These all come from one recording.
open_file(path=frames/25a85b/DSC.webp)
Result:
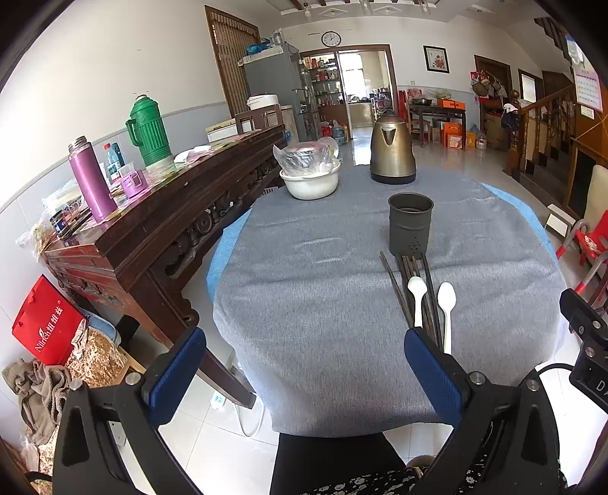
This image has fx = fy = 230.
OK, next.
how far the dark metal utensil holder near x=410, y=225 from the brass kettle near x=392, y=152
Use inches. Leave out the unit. 15.1
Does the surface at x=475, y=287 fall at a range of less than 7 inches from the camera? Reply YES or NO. NO
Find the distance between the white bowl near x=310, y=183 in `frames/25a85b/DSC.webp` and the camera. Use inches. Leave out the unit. 25.2
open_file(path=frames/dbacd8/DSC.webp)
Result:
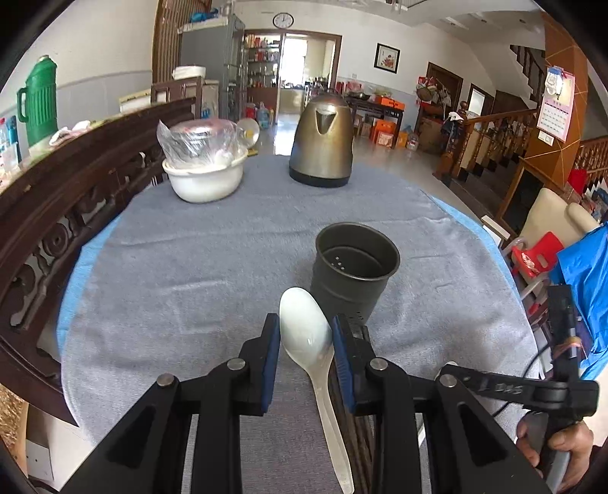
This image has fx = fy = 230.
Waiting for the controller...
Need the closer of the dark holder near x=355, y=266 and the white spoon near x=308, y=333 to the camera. white spoon
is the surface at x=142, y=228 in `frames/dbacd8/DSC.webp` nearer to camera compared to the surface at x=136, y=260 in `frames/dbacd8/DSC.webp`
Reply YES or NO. NO
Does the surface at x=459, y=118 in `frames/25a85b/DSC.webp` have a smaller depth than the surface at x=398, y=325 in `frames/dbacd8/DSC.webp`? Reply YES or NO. NO
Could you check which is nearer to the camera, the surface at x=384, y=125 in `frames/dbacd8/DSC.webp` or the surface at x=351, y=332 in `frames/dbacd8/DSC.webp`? surface at x=351, y=332 in `frames/dbacd8/DSC.webp`
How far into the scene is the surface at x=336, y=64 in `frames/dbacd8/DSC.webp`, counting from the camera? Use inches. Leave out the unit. 117.8
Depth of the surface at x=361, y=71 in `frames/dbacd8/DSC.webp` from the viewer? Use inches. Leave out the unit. 121.0
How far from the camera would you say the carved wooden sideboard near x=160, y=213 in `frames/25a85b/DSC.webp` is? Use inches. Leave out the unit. 16.0
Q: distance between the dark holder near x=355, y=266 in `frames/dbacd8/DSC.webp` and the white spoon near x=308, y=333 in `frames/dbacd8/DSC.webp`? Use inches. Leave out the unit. 6.0
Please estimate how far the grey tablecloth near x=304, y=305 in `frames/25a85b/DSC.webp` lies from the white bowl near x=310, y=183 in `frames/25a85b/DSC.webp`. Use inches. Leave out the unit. 15.7
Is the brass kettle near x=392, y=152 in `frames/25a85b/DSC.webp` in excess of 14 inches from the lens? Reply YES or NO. YES
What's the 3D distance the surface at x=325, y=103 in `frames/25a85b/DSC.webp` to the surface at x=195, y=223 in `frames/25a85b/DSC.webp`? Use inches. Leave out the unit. 175.3
